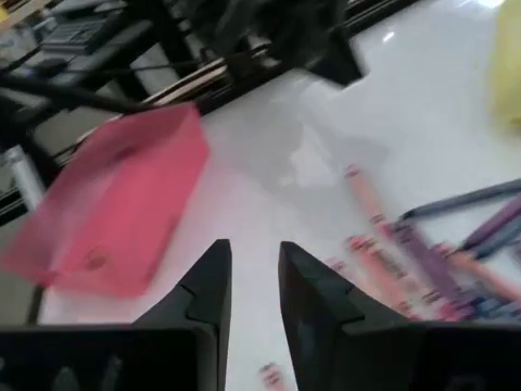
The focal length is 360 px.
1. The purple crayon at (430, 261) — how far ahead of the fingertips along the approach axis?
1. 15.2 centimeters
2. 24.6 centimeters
1
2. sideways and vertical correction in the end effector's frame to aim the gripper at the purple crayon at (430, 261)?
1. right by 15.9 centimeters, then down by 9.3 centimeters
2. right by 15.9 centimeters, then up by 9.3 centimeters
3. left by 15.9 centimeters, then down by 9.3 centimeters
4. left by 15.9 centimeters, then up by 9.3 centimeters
1
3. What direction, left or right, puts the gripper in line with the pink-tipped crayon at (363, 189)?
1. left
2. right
2
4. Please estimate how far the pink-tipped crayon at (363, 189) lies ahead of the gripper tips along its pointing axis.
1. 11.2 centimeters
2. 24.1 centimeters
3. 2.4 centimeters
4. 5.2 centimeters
2
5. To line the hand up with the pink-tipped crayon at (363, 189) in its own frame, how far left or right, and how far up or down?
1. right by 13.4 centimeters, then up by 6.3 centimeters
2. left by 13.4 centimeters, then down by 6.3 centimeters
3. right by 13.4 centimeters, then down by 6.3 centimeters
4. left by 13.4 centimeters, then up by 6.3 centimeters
3
